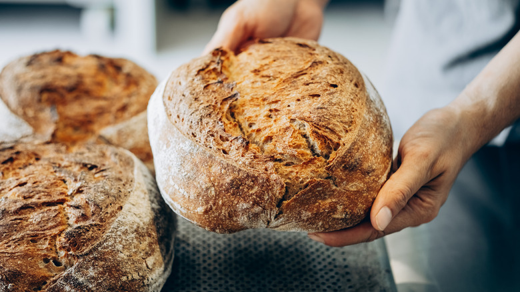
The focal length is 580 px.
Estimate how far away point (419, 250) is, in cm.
68.4
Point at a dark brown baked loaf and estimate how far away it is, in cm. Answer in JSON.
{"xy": [270, 140], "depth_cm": 55.0}
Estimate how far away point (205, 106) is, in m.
0.567
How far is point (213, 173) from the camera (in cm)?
53.0
